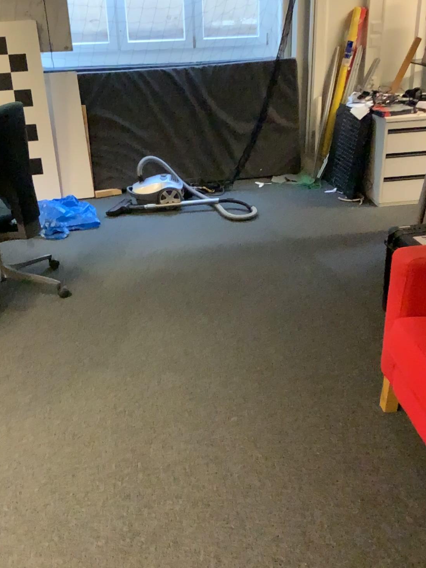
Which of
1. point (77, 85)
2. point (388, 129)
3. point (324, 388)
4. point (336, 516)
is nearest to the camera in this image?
point (336, 516)

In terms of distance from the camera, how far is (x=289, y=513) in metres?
1.88

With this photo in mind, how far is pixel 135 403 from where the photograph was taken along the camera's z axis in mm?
2390

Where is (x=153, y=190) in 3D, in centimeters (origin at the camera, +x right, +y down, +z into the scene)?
(-43, -66, 437)

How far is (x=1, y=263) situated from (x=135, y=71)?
2.00 metres

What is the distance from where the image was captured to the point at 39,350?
8.96ft

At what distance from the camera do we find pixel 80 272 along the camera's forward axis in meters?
3.46

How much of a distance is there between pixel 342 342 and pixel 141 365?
879 mm

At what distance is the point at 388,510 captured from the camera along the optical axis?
6.16ft

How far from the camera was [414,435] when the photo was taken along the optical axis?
2144 mm

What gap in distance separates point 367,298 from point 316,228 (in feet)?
3.20

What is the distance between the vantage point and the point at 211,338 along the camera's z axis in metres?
2.79

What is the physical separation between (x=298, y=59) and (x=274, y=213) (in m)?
1.35

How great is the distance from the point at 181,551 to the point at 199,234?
2.40 m

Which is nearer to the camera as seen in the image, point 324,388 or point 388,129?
point 324,388

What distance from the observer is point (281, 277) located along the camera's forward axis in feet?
10.9

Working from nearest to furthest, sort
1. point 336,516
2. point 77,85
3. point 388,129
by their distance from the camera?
point 336,516 → point 388,129 → point 77,85

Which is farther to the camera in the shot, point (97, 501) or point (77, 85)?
point (77, 85)

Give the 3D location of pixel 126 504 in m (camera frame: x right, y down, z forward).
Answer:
(-0.27, 0.68, 1.92)

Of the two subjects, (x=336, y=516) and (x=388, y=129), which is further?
(x=388, y=129)

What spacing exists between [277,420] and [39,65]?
3287 mm

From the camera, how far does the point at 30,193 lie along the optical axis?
3.01 metres

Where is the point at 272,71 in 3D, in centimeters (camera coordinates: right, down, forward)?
(46, -167, 481)
